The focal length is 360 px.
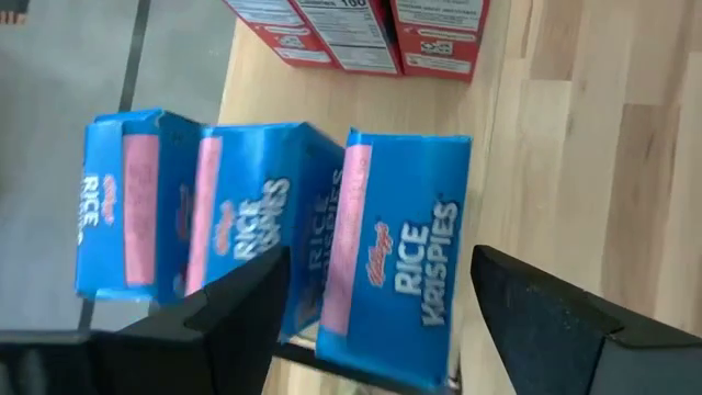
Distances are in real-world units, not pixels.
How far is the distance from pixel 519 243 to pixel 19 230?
2252mm

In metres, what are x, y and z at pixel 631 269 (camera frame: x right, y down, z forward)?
(0.247, 0.061, 0.312)

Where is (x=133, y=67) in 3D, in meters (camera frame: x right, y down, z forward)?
(-0.988, -0.597, 1.580)

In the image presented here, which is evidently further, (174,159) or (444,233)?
(174,159)

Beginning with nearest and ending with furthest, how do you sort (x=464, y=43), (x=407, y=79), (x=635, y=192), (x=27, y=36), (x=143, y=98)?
(x=464, y=43), (x=407, y=79), (x=635, y=192), (x=143, y=98), (x=27, y=36)

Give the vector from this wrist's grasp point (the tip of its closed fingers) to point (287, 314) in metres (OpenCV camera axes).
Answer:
(-0.031, 0.017, 0.004)

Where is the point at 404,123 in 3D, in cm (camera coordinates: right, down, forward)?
(3.3, -5.0, 22.9)

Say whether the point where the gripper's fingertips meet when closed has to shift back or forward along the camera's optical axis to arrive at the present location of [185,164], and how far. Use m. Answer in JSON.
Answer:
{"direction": "forward", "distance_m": 0.032}

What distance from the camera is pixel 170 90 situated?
150.9 cm

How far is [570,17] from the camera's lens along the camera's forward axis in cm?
34.1

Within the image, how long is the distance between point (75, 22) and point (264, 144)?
88.11 inches

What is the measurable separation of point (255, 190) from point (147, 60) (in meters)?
1.800

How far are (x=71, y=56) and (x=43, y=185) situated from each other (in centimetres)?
63.9

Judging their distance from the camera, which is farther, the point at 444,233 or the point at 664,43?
the point at 664,43

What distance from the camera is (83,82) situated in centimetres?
165.7

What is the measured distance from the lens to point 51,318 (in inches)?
63.58

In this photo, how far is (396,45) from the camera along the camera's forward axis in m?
0.195

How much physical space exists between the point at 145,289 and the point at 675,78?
1.409 feet

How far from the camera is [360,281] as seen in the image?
10.0cm

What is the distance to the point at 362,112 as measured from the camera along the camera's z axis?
9.31 inches

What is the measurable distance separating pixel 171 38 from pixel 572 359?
1838mm

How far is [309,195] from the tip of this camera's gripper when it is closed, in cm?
3.6

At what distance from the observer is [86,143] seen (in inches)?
5.28

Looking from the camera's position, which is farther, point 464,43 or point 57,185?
point 57,185

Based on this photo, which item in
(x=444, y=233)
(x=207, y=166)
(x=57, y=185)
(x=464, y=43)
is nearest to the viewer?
(x=444, y=233)

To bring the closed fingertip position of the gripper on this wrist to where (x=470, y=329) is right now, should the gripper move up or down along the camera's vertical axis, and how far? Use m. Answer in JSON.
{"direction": "down", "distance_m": 0.107}

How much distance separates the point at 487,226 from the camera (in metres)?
0.348
